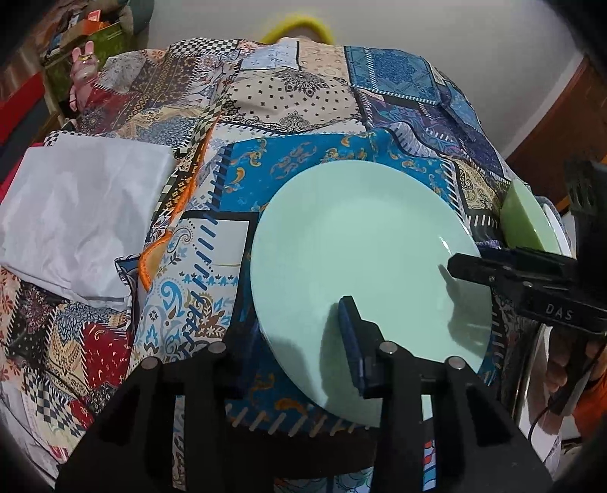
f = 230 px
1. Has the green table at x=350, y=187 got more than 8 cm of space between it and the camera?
can't see any green table
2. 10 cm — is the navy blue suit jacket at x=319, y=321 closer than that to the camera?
not in this picture
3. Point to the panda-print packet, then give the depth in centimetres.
not visible
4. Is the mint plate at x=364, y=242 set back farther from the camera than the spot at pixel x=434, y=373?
yes
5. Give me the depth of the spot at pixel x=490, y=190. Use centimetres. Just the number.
22.1
